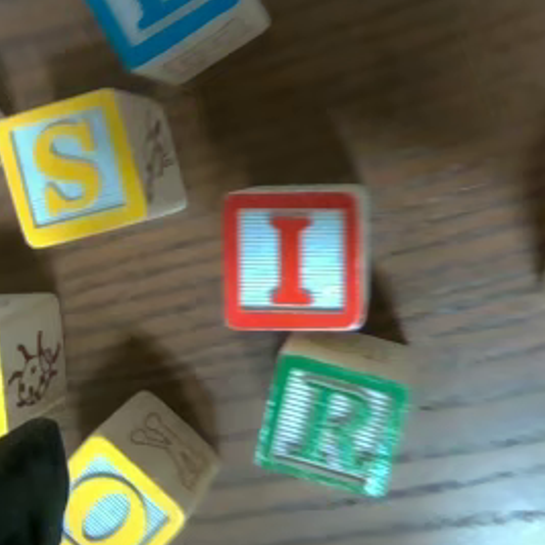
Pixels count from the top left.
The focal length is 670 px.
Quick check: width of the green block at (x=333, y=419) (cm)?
3.0

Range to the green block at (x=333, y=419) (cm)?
14.7

